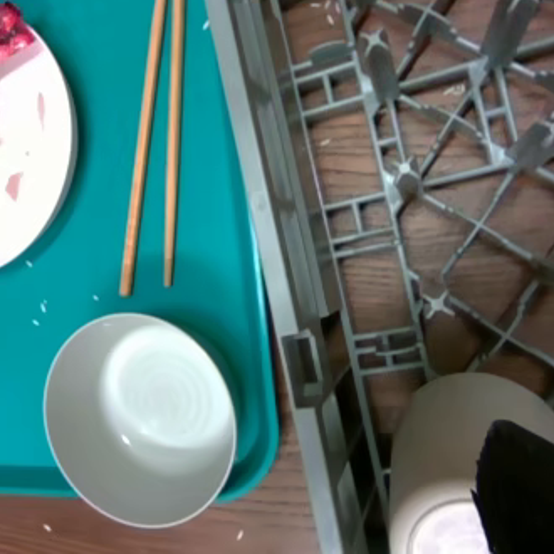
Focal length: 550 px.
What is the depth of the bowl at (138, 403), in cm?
32.5
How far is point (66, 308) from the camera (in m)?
0.370
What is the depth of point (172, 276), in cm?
33.9
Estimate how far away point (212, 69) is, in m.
0.329
